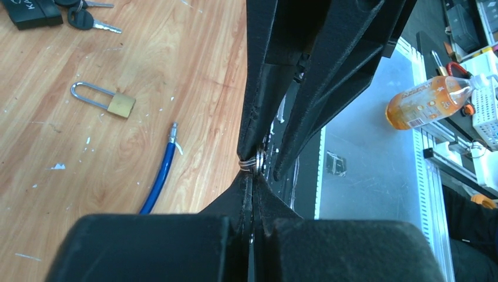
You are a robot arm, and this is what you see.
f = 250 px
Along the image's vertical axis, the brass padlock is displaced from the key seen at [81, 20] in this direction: down.
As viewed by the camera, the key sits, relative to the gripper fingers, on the left.
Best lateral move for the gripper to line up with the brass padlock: left.
